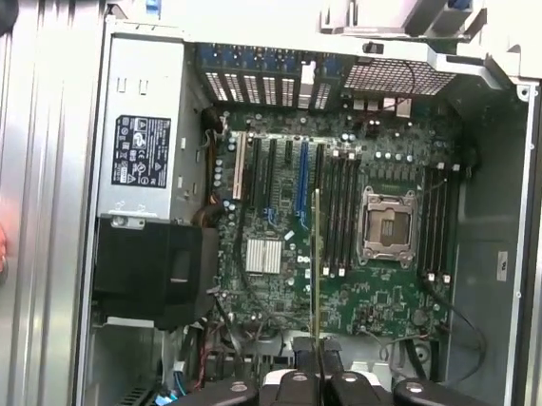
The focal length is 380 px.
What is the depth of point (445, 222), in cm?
49.3
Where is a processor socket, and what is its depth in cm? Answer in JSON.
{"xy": [388, 225], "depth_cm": 49.1}
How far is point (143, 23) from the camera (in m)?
0.339
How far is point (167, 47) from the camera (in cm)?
34.2
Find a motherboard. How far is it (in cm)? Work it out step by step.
Pixel: (273, 257)
Edge pixels: (335, 114), (340, 333)
Span in the image = √((340 − 335)² + (333 − 114)²) = 219 px
Actual span ≈ 28.9 cm
Depth = focal length × actual span / span in the image = 380 × 28.9 / 219 = 50.1 cm
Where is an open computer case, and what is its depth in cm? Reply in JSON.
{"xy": [521, 238], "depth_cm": 34.6}
